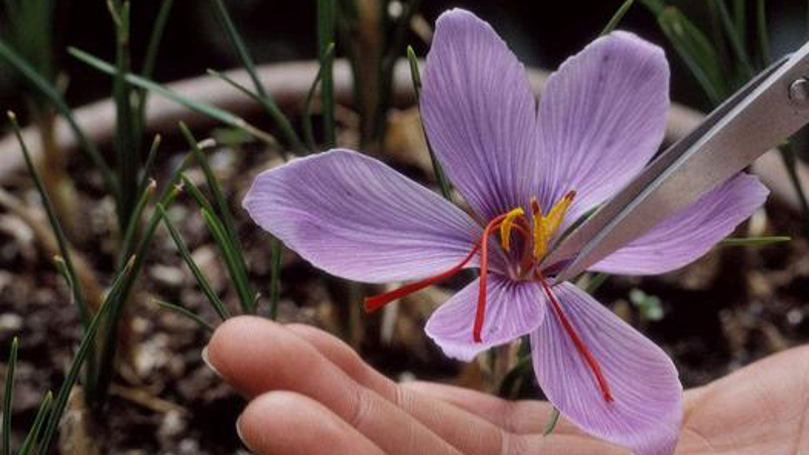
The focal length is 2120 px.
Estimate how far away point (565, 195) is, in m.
0.34
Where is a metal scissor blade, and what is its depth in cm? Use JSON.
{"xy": [722, 142], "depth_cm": 31.7}
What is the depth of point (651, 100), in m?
0.33
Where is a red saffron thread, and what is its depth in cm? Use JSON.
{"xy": [575, 338], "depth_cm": 31.8}
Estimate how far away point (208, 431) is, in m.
0.40
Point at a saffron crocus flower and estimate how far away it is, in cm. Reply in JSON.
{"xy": [517, 219], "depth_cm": 34.2}
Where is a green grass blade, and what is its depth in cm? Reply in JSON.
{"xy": [66, 392], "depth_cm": 31.4}
